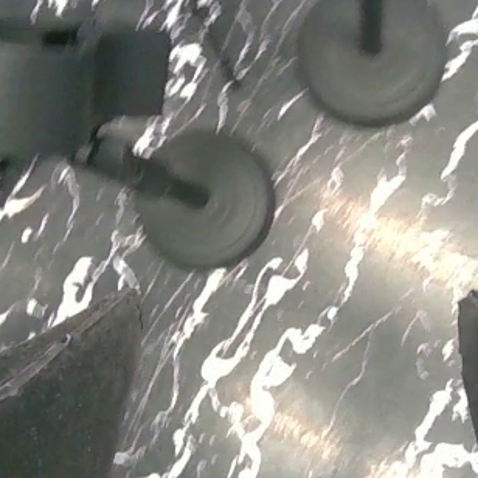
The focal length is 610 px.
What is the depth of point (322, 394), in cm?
45.4
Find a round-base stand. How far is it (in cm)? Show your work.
Pixel: (362, 89)
Opposite edges: (300, 59), (446, 50)
Size in pixels = √((446 − 300)² + (59 − 50)²) = 146 px
Physical size ≈ 10.9 cm
Distance = focal length × physical size / size in pixels = 610 × 10.9 / 146 = 45.5 cm
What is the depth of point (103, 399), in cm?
12.0
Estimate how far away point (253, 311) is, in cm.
46.6
